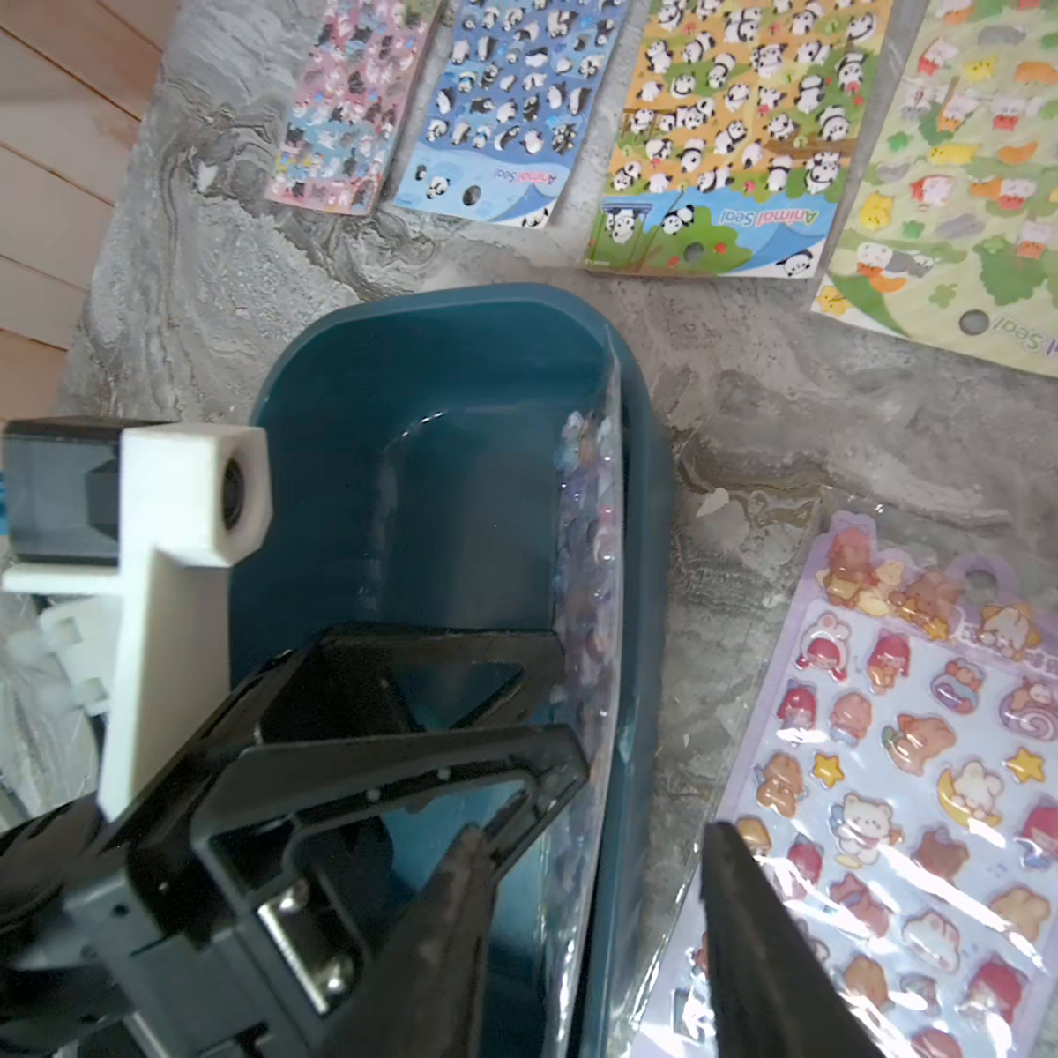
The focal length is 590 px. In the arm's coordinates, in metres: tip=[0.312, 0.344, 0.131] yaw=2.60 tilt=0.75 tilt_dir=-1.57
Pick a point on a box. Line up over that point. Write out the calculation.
Box: at (429, 384)
Going straight down, the gripper lands at: (755, 737)
Gap right in the image ~ -0.127 m
Gap up in the image ~ 0.128 m
Image right, in the arm's axes = (cos(yaw), sin(yaw)) = (cos(2.60), sin(2.60)) = (-0.857, 0.516)
Image up, in the arm's axes = (-sin(yaw), cos(yaw)) = (-0.516, -0.857)
Move = gap right * image right + gap up * image up = -0.127 * (-0.857, 0.516) + 0.128 * (-0.516, -0.857) = (0.043, -0.175) m
Target = tip + move = (0.312, 0.344) + (0.043, -0.175) = (0.355, 0.169) m
Length of the move = sqrt(0.043**2 + (-0.175)**2) = 0.180 m
Lined up before the move (within 0.02 m)? 0.180 >= 0.02, so no
